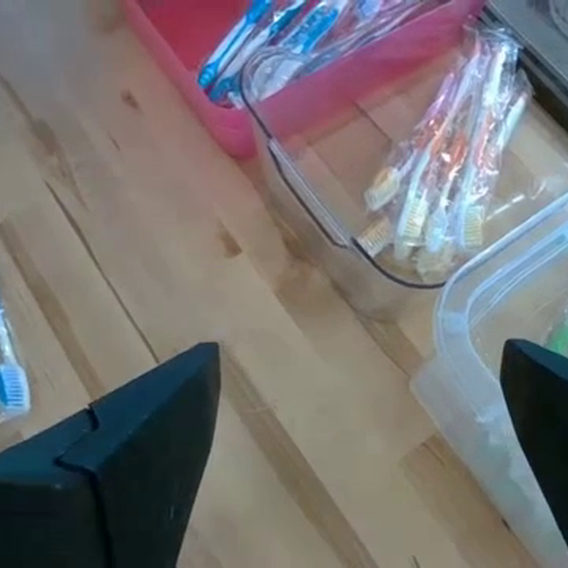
**how much do we translate the arm in the plane perpendicular to the gripper's axis to target the pink tray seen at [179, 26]**
left by 13cm, then up by 10cm

**What forward advance puts the fingertips level with the pink tray?**
about 37cm

